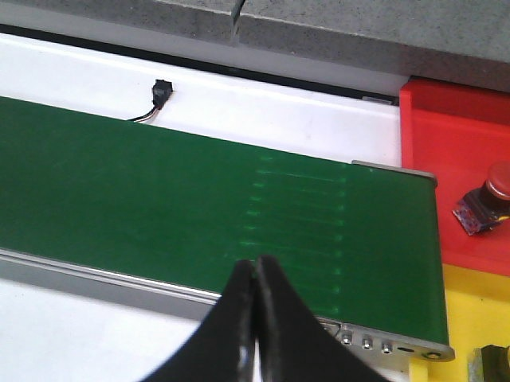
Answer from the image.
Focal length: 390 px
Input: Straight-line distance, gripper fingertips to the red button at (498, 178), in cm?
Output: 32.6 cm in a straight line.
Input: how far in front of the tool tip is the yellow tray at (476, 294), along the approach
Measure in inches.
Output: Looks like 8.2 in.
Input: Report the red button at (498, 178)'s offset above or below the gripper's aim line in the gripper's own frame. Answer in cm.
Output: Go 5.1 cm down.
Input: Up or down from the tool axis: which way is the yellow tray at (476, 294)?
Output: It's down in the gripper's frame.
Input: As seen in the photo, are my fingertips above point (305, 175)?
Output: No.
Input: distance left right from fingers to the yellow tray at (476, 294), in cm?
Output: Should be 20.3 cm right.
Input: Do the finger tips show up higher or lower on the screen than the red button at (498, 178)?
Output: In the image, the finger tips appear lower than the red button at (498, 178).
